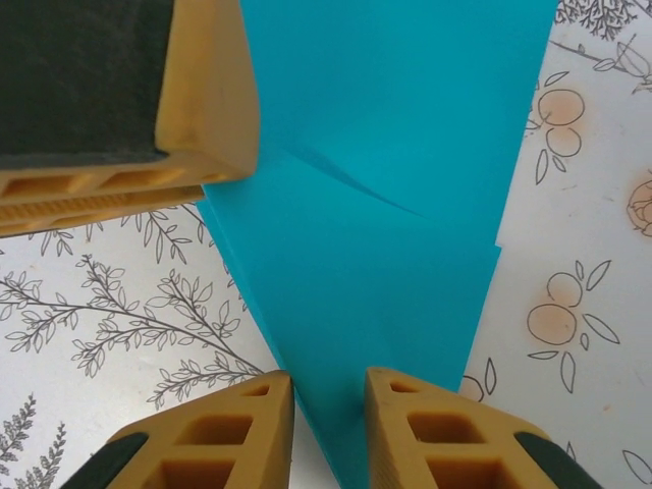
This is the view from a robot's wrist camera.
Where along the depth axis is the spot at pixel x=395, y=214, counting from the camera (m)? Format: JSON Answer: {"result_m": 0.110}
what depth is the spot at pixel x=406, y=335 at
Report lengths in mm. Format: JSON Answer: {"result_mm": 107}
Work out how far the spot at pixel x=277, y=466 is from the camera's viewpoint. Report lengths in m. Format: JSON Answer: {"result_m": 0.070}
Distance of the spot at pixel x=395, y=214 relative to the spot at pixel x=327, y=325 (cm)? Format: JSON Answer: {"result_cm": 3.5}
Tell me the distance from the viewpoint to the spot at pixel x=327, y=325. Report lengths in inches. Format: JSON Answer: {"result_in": 4.2}
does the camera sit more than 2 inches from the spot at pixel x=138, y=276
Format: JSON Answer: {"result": true}
